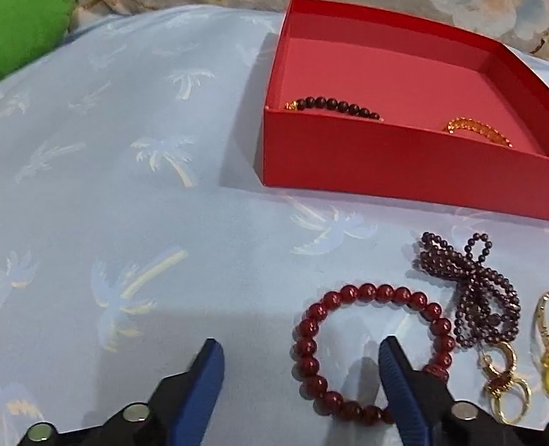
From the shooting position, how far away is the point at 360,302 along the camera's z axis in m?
0.138

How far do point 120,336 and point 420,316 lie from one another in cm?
12.3

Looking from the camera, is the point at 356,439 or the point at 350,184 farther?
the point at 350,184

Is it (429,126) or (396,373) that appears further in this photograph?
(429,126)

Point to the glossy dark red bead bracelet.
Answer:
(370,350)

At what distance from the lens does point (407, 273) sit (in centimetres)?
14.7

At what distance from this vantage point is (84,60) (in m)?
0.302

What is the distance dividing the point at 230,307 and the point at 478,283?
0.357ft

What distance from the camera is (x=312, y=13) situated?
0.313m

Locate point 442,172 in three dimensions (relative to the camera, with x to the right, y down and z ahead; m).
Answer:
(0.085, -0.027, 0.163)

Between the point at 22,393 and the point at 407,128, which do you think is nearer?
the point at 22,393

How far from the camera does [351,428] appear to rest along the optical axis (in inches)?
4.13

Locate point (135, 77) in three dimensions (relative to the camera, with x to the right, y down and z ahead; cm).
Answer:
(-12.1, -12.6, 26.7)

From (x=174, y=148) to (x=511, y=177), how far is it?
0.633 feet

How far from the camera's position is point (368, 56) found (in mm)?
317

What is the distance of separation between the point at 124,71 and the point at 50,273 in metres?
0.216

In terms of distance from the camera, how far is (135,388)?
111mm

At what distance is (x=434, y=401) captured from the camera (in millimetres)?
74
